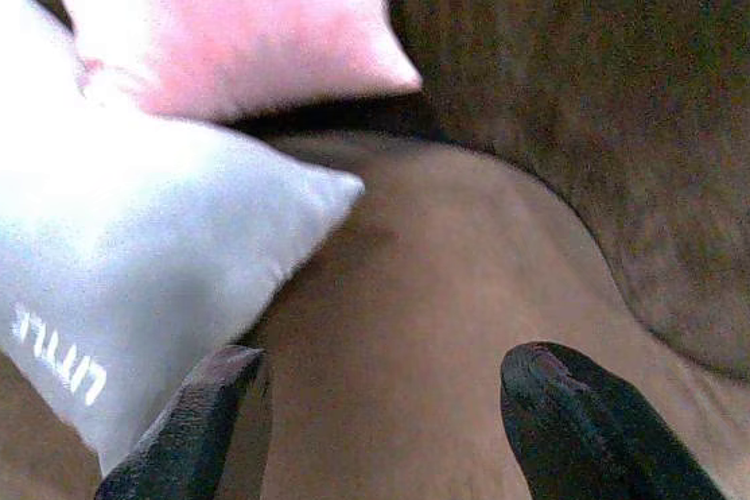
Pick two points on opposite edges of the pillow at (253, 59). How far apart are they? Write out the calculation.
True size ≈ 24.2 cm
Opposite edges: (84, 59), (407, 59)
Size in pixels = 407 - 84 = 323 px
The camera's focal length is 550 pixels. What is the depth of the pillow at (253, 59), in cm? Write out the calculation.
Distance = focal length · true size / size in pixels = 550 · 24.2 / 323 = 41.2 cm
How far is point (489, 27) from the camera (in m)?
0.462
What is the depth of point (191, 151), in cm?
34.4
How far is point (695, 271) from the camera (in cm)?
39.0
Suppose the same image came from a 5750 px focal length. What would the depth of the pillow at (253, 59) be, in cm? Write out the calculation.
Distance = focal length · true size / size in pixels = 5750 · 24.2 / 323 = 430.8 cm
